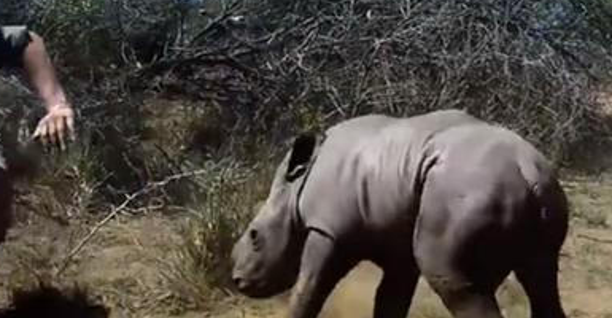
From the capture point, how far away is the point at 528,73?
9.29 meters

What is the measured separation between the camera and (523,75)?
9265mm

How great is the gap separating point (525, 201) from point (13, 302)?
8.86ft

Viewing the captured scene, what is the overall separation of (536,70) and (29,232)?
432cm

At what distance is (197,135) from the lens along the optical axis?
8653 millimetres

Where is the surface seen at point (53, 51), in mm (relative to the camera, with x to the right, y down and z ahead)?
(-1807, -769, 8717)

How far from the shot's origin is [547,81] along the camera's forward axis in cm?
959

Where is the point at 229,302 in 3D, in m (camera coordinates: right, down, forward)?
(-0.36, 0.67, 5.72)

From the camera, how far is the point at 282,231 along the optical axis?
4.88 m

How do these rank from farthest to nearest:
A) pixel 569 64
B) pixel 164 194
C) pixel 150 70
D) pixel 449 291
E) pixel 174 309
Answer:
pixel 569 64 > pixel 150 70 > pixel 164 194 > pixel 174 309 > pixel 449 291

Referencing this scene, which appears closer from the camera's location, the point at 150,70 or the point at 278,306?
the point at 278,306

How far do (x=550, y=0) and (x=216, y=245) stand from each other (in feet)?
20.3

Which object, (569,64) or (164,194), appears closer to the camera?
(164,194)

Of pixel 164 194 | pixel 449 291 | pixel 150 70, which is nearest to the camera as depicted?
pixel 449 291

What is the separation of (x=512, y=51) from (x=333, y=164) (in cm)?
507

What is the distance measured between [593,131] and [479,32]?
2.14 meters

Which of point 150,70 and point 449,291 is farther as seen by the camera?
point 150,70

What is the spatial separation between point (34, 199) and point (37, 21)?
2.10m

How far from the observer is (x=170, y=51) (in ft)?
29.1

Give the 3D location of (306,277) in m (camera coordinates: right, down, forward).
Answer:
(0.00, 0.44, 4.62)

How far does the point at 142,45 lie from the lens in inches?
358

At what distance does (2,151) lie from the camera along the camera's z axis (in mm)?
5318

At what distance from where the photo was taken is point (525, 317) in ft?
17.8
